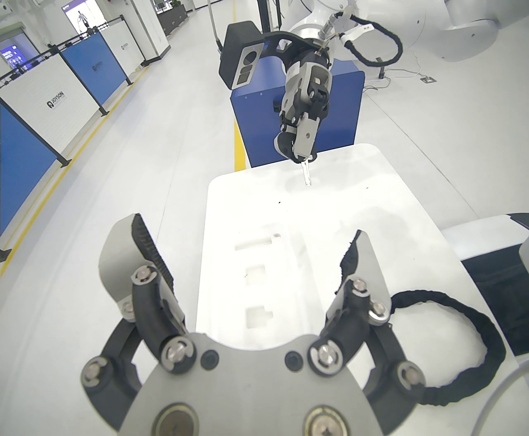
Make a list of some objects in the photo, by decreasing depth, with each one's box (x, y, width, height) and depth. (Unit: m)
- white partition panel: [101, 21, 44, 55]; 3.924 m
- blue partition panel: [62, 33, 64, 72]; 3.232 m

